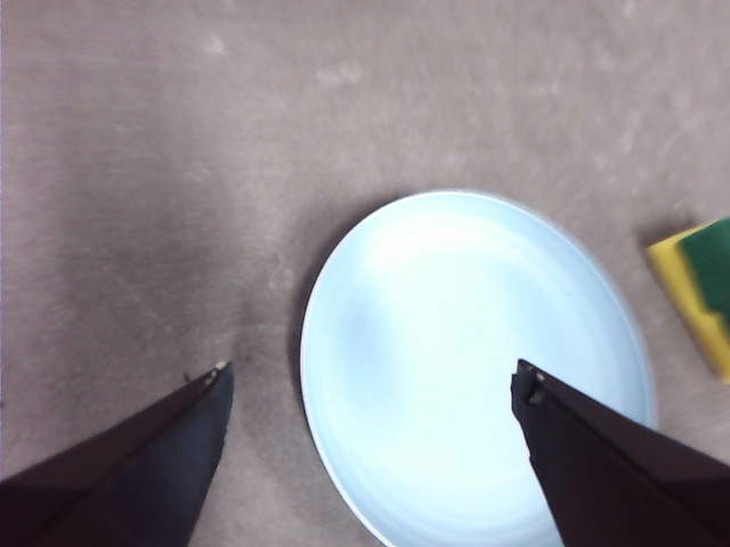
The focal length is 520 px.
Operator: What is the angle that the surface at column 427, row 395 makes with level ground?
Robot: approximately 1 degree
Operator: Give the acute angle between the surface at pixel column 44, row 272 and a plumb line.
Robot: approximately 90 degrees
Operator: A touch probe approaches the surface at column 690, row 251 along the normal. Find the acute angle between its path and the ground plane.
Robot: approximately 27 degrees
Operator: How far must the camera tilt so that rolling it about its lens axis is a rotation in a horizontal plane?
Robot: approximately 28 degrees
